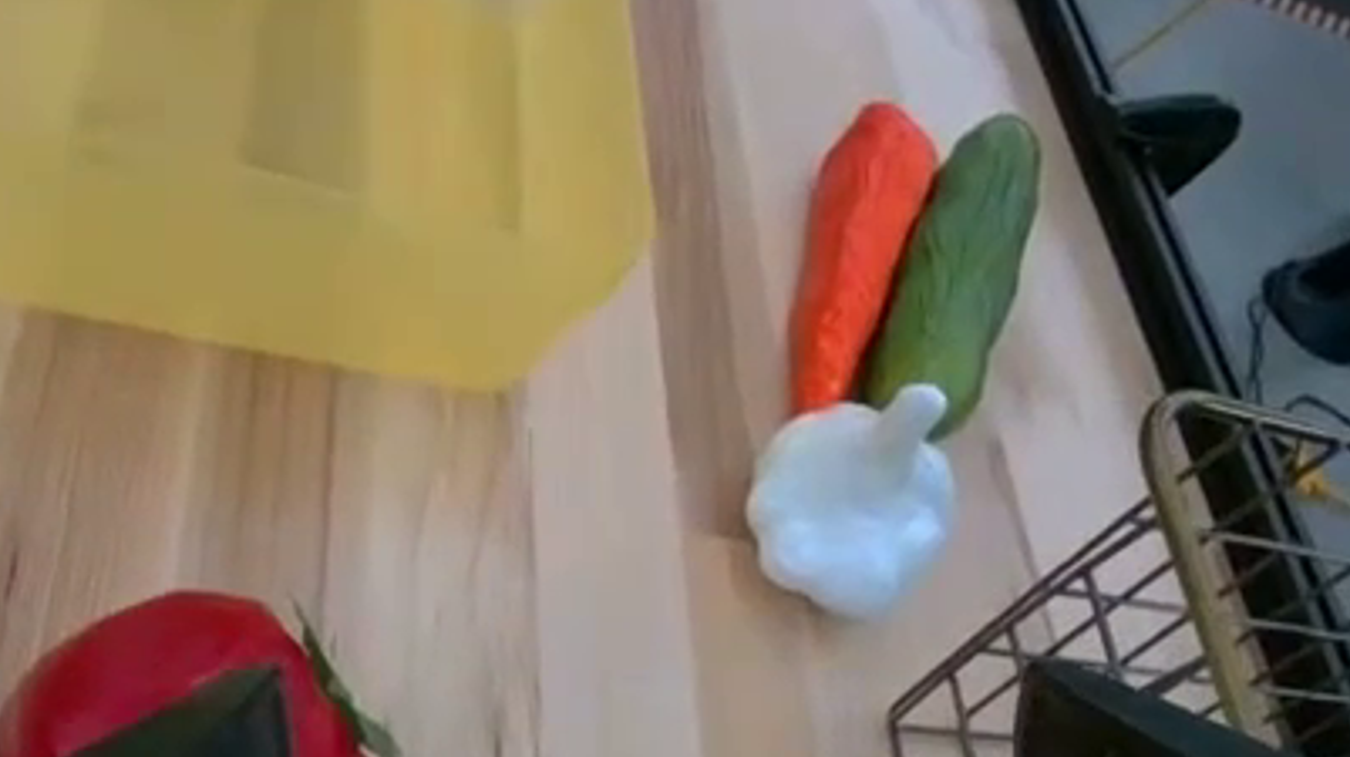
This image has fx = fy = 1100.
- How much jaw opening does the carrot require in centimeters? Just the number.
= 3.2
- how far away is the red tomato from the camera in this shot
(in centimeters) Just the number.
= 19.0
